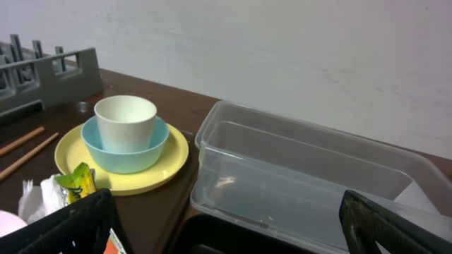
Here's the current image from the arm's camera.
(1) If the gripper and the white cup were listed in the camera's left-to-right order, would the white cup come first?
(a) no
(b) yes
Solution: b
(2) To make the centring error on the plate @ (132,183) worse, should the camera be rotated right or left?
(a) right
(b) left
Solution: a
(3) From the camera's view, which side of the white cup, right or left, is farther from the gripper?
(a) right
(b) left
Solution: b
